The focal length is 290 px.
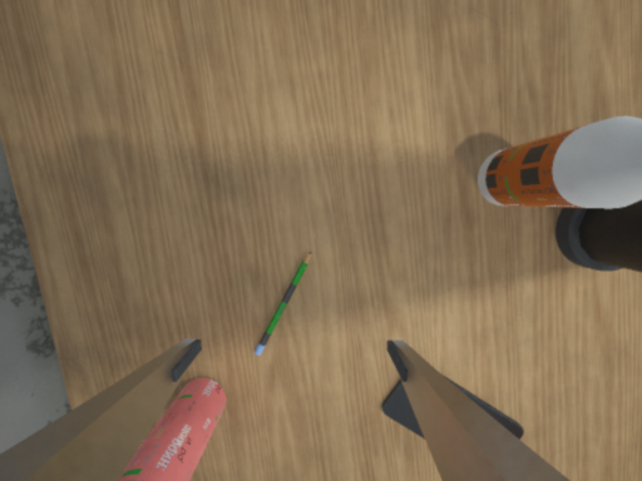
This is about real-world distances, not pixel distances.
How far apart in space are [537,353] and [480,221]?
173mm

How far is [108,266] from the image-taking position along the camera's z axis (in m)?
0.33

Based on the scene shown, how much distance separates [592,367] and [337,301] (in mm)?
309

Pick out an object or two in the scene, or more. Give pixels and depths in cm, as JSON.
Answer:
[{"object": "pencil", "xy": [282, 305], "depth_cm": 32.1}, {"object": "bottle", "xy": [569, 168], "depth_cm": 19.3}, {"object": "can", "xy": [179, 435], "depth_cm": 25.8}]

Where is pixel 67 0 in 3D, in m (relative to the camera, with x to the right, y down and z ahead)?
(-0.255, -0.241, 0.288)

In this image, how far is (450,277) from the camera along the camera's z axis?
0.32m

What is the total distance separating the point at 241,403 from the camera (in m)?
0.35

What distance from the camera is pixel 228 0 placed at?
0.942 ft

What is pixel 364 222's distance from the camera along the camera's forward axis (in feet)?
1.03

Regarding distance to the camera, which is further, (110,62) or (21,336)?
(21,336)

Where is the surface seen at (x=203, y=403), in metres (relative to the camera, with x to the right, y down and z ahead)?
(-0.123, 0.172, 0.301)

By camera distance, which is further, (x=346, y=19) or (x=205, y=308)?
(x=205, y=308)

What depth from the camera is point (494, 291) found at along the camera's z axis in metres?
0.33

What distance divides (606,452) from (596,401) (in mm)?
72

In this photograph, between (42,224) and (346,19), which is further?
(42,224)

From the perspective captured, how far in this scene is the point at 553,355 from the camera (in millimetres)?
334

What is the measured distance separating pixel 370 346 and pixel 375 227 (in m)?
0.14

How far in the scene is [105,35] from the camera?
292 mm
